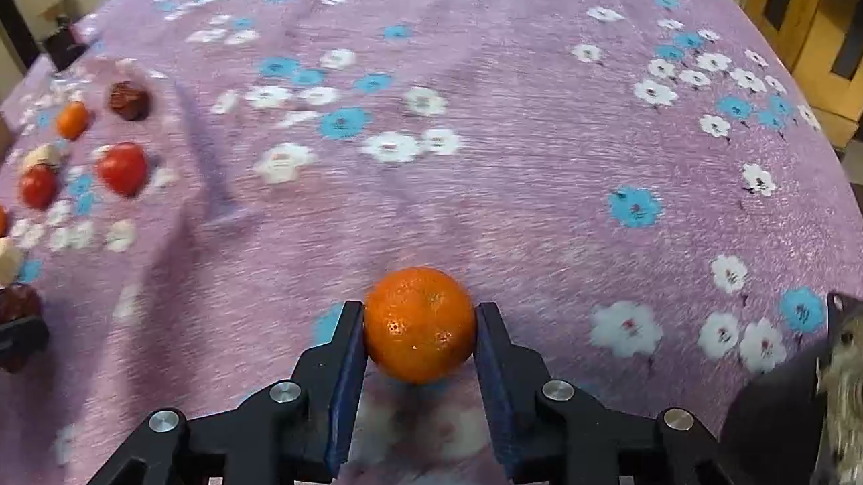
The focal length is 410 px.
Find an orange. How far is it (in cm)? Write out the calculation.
Location: (419, 324)
Edge pixels: (420, 266), (420, 385)
Span in the image = 385 - 266 = 119 px
Physical span ≈ 3.3 cm
Distance from the camera = focal length * physical span / span in the image = 410 * 3.3 / 119 = 11.4 cm
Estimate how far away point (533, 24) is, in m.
0.253
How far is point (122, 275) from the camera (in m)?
0.163
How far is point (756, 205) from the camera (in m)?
0.148
